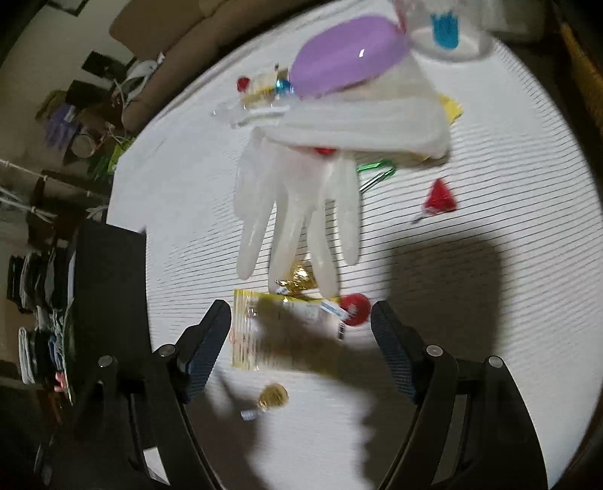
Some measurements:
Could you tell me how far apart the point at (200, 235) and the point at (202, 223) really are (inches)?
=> Just about 0.5 inches.
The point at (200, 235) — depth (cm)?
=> Around 24.1 centimeters.
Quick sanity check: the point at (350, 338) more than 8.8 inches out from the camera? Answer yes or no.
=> no
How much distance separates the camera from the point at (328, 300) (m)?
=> The point at (328, 300) sits about 0.157 meters away.
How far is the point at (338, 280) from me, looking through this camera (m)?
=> Its depth is about 0.159 meters.
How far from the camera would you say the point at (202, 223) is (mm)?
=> Its depth is about 244 millimeters.
